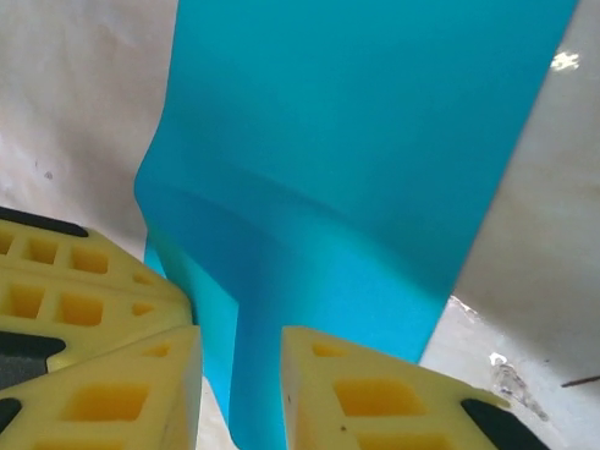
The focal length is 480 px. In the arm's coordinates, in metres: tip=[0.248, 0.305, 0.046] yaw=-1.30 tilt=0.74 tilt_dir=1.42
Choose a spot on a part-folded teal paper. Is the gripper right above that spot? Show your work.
Part-folded teal paper: at (374, 15)
Where the gripper would land: (335, 286)
Offset right in the image ~ 0.008 m
Offset up in the image ~ 0.065 m
Image right, in the arm's axes = (cos(yaw), sin(yaw)) = (cos(-1.30), sin(-1.30)) = (0.267, -0.964)
Image up, in the arm's axes = (-sin(yaw), cos(yaw)) = (0.964, 0.267)
Move = offset right * image right + offset up * image up = 0.008 * (0.267, -0.964) + 0.065 * (0.964, 0.267) = (0.065, 0.010) m
Target = tip + move = (0.248, 0.305) + (0.065, 0.010) = (0.313, 0.315) m
Distance to move = sqrt(0.065**2 + 0.010**2) = 0.066 m
Lined up (within 0.02 m)? 0.066 >= 0.02, so no
